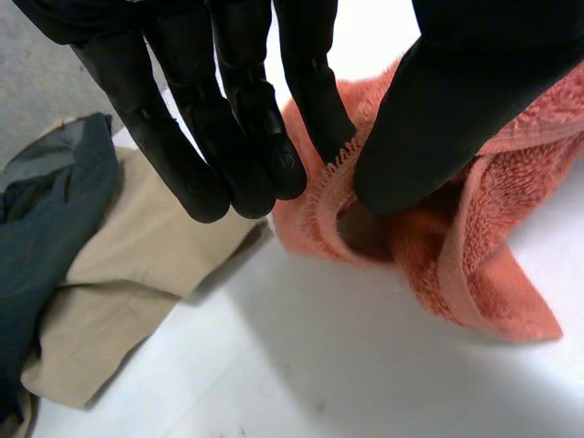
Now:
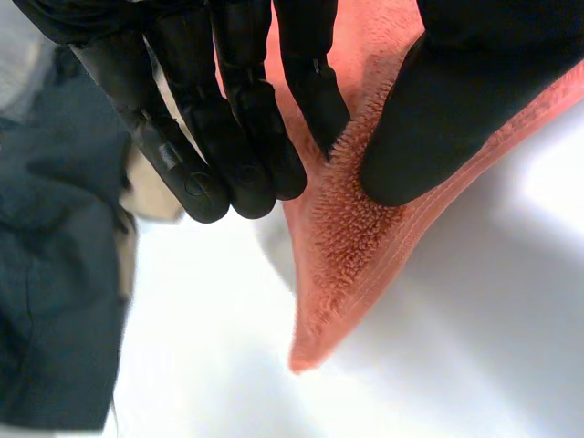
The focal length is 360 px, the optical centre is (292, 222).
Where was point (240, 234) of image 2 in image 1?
[160, 421]
